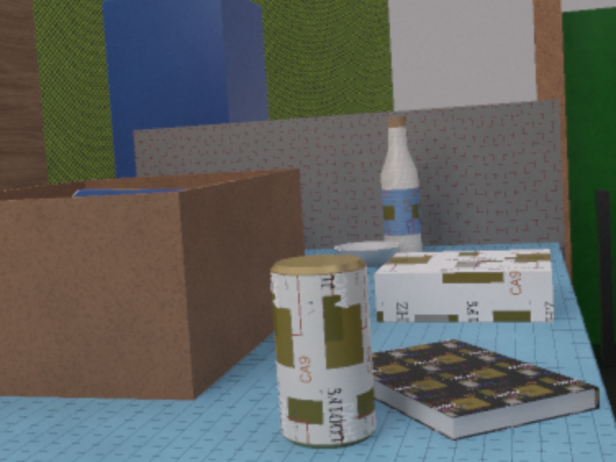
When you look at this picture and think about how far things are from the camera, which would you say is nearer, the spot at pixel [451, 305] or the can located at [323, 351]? the can located at [323, 351]
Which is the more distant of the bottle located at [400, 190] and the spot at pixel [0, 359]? the bottle located at [400, 190]
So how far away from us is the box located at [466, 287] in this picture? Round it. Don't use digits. ninety-two centimetres
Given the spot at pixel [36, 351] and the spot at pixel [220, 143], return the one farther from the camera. the spot at pixel [220, 143]
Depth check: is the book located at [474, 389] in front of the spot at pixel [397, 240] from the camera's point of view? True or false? true
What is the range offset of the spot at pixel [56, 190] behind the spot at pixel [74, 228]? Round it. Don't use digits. thirty-five centimetres
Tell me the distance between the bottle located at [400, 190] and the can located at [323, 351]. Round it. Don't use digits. eighty-five centimetres
